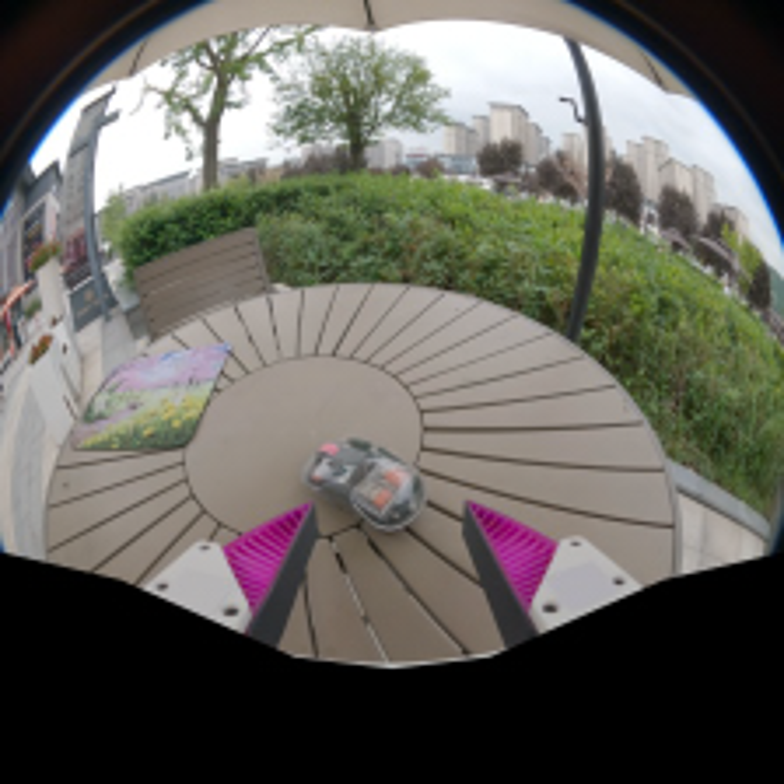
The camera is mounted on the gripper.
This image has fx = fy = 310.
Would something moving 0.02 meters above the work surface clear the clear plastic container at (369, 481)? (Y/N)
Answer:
N.
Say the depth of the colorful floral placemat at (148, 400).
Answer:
~0.321 meters.
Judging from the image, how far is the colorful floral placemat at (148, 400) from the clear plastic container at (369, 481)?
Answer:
~0.341 meters.
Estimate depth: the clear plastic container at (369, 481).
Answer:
~0.212 meters.
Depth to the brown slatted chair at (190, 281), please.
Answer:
~0.838 meters.
